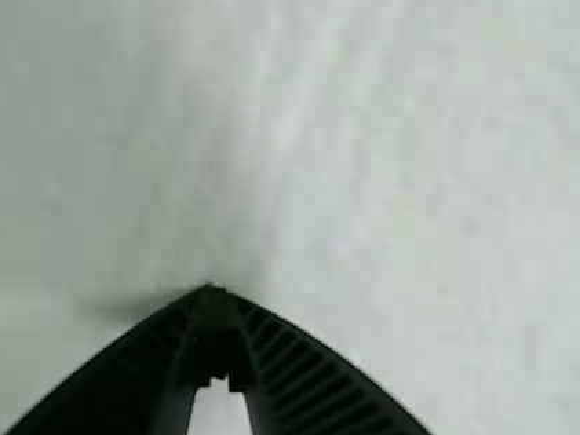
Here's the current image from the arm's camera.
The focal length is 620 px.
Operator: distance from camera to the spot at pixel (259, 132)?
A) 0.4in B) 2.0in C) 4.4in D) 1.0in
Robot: C
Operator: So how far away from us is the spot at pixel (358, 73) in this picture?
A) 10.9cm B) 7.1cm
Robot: A
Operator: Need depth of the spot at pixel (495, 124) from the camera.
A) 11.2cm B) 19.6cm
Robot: A
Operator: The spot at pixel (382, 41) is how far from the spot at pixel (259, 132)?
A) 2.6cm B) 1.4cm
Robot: A
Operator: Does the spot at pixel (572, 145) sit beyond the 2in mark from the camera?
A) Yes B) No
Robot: A
